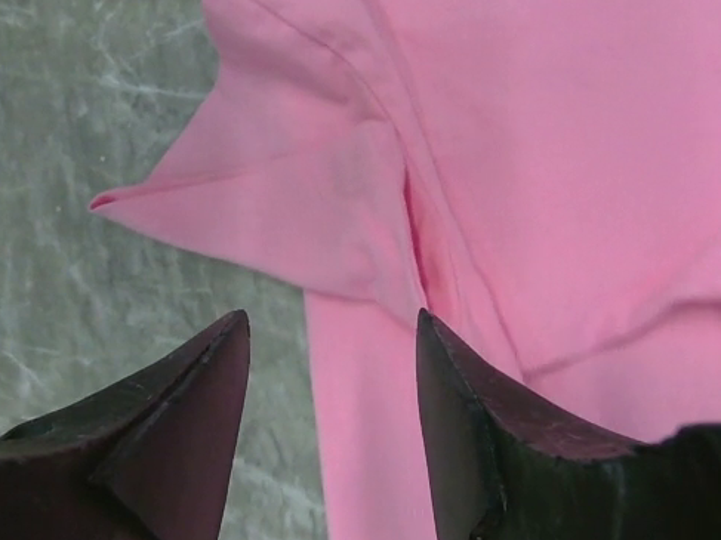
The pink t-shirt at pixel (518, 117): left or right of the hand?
right
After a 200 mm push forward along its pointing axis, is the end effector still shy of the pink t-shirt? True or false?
False.
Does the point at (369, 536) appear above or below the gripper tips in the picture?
Below.
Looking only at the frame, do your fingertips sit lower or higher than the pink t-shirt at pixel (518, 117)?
Lower.
